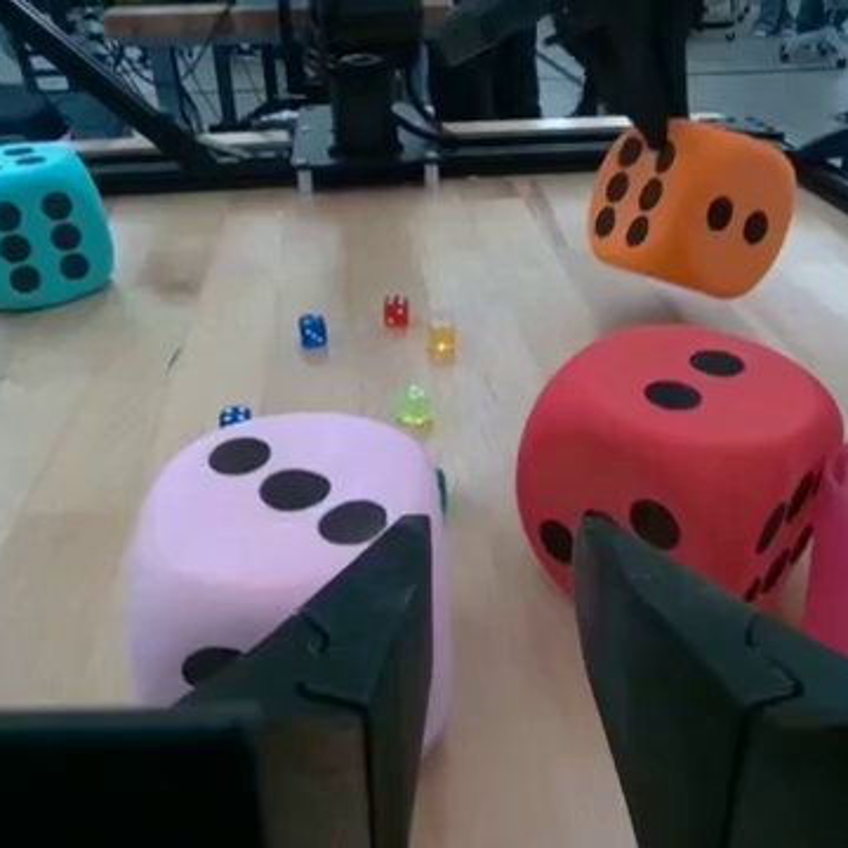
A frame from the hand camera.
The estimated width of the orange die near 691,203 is 0.104m.
